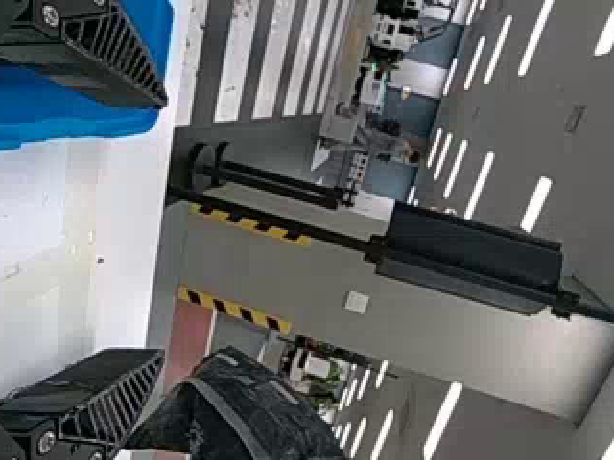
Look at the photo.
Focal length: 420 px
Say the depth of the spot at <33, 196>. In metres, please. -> 0.39 m.
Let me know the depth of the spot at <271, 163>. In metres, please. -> 4.04 m.
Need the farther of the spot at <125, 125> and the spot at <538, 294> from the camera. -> The spot at <538, 294>.
